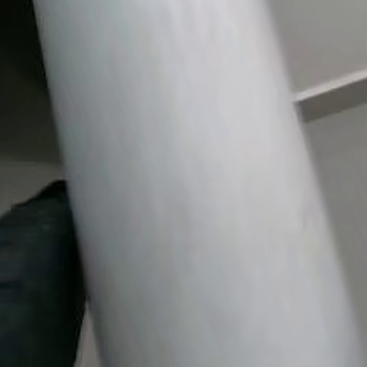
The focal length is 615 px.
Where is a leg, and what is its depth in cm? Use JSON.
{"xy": [191, 151], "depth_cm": 8.1}
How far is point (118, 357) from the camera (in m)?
0.08
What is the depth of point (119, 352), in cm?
8.0
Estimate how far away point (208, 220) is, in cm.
7.9
